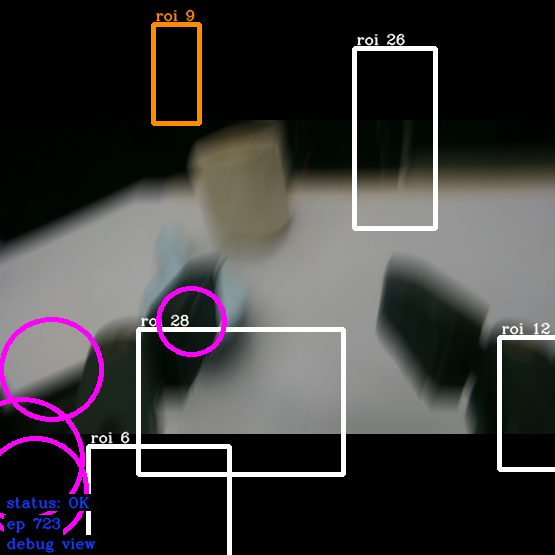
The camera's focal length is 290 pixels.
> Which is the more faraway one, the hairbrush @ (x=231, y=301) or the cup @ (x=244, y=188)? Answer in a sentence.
Measured from the camera, the farther of the hairbrush @ (x=231, y=301) and the cup @ (x=244, y=188) is the cup.
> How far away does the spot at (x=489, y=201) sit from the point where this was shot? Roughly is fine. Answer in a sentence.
The image puts the spot at (x=489, y=201) at a depth of 32 centimetres.
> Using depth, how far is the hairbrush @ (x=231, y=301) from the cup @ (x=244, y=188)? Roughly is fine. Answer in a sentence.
The cup @ (x=244, y=188) lies at a distance from the hairbrush @ (x=231, y=301) of about 14 centimetres.
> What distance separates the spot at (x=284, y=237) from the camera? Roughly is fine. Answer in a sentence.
Seen from the camera, the spot at (x=284, y=237) lies at a depth of 33 centimetres.
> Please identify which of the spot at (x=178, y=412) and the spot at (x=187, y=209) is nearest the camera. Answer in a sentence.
Of the spot at (x=187, y=209) and the spot at (x=178, y=412), the one nearer the lens is the spot at (x=178, y=412).
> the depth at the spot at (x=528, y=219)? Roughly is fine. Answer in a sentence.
The spot at (x=528, y=219) lies at roughly 27 centimetres from the camera.
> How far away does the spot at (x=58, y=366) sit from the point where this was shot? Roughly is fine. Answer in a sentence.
The estimated depth of the spot at (x=58, y=366) from the camera is 22 centimetres.
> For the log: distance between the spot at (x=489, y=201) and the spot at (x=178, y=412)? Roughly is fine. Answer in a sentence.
A straight line from the spot at (x=489, y=201) to the spot at (x=178, y=412) would be 37 centimetres long.
